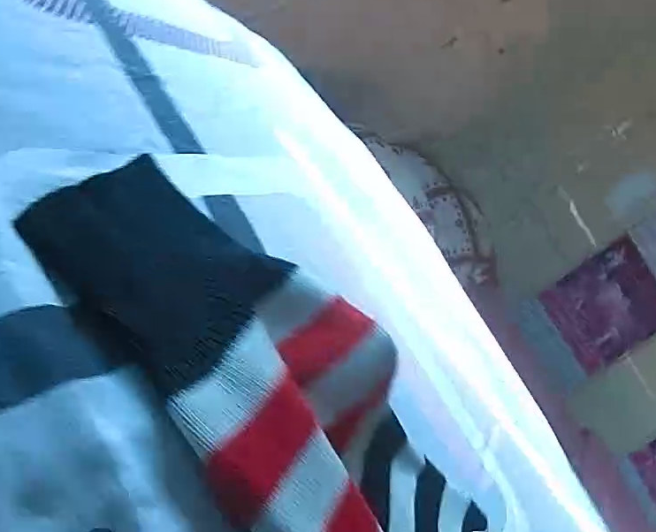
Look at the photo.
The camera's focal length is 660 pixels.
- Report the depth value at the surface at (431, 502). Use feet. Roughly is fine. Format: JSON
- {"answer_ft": 1}
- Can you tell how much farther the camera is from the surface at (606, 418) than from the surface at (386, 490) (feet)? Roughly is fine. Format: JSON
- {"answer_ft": 7}
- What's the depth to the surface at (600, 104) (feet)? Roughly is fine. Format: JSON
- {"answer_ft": 8}
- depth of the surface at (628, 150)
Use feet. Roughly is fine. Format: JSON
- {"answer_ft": 8}
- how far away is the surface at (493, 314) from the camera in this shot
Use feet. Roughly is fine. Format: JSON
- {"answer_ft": 6}
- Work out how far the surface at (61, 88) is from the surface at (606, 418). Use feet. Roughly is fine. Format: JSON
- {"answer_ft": 9}
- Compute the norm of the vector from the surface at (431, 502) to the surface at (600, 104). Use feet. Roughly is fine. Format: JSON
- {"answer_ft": 8}
